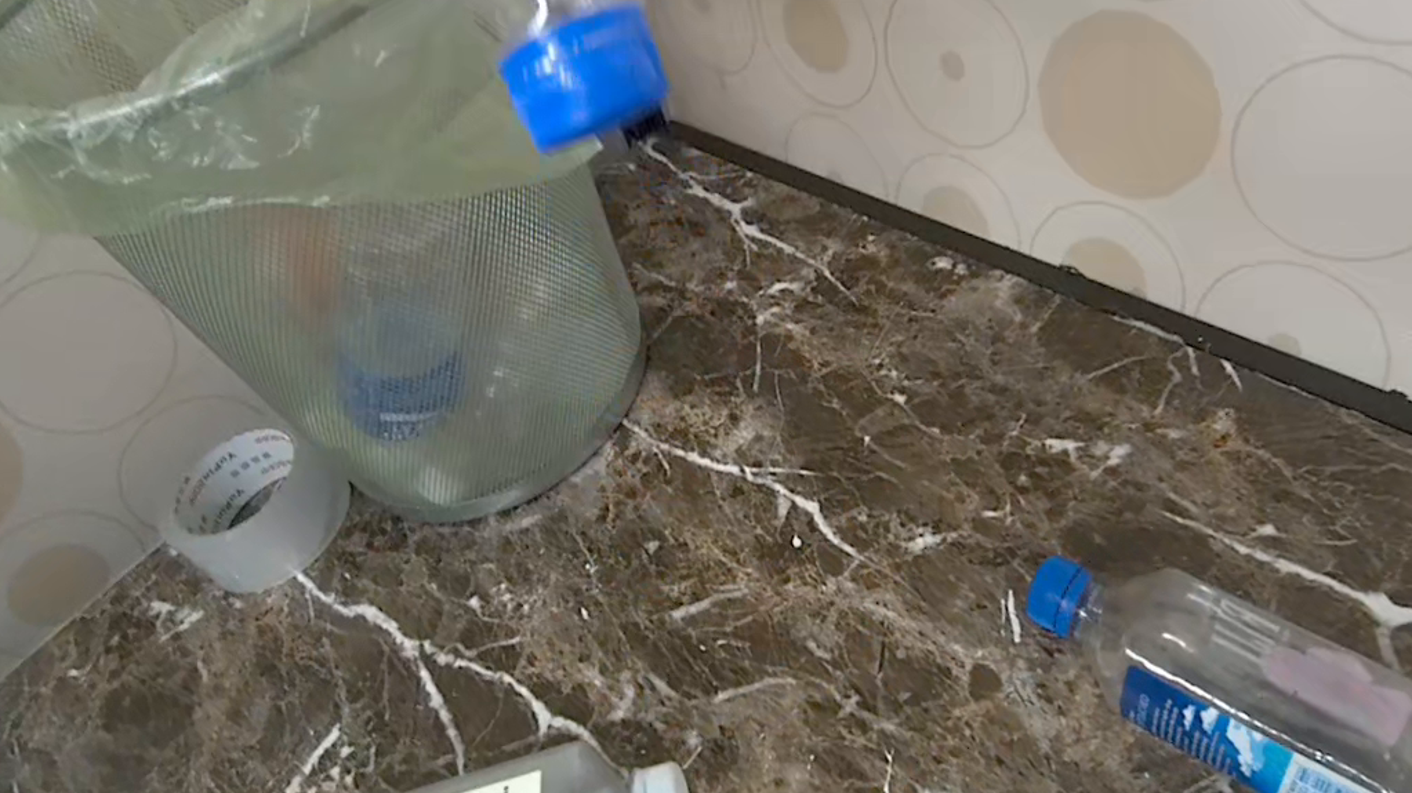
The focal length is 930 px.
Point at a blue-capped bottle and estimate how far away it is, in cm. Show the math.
Position in the image: (1356, 748)
Edge pixels: (1207, 765), (1284, 621)
Apparent size = sqrt((1284 - 1207)^2 + (765 - 621)^2) = 163 px
True size ≈ 6.0 cm
Distance = focal length * true size / apparent size = 930 * 6.0 / 163 = 34.2 cm
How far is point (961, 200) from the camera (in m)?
0.639
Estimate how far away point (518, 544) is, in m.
0.542
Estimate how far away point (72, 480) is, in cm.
61.6
